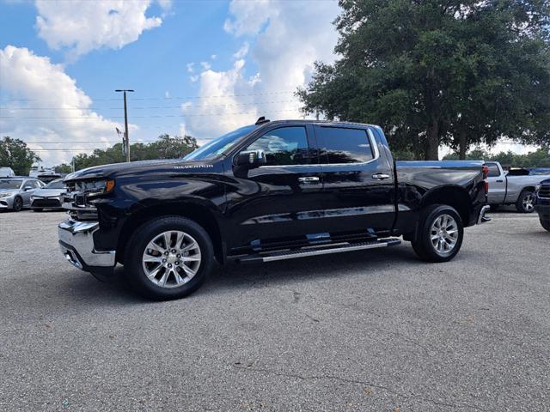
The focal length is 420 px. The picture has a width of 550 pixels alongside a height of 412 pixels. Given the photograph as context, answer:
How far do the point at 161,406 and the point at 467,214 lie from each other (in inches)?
210

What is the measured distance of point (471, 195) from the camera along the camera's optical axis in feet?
20.3

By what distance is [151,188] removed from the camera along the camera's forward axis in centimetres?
417

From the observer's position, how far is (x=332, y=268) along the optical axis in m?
5.62

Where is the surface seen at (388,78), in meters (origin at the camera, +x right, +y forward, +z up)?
(5.14, 19.08, 5.80)

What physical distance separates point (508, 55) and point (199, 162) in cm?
1855

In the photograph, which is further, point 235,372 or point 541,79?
point 541,79

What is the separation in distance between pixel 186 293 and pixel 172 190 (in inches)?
42.1

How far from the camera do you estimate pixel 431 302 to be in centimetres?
414

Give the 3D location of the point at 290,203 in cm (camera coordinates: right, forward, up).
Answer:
(17, 485, 2)

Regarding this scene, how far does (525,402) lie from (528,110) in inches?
875

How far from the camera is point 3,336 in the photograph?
337 centimetres

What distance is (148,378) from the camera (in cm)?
270

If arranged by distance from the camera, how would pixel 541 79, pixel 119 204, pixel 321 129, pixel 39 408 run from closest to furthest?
pixel 39 408 → pixel 119 204 → pixel 321 129 → pixel 541 79

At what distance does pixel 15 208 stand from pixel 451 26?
20.2 metres

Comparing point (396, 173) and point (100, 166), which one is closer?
point (100, 166)

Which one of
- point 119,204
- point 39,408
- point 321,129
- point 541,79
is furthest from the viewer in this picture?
point 541,79

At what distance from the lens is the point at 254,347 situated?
10.3 ft

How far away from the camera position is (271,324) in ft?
11.8

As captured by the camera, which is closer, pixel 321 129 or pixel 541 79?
pixel 321 129

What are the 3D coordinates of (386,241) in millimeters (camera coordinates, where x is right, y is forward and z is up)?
(1458, 5496, -467)

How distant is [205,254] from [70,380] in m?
1.89

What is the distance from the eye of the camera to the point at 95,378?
8.84 feet
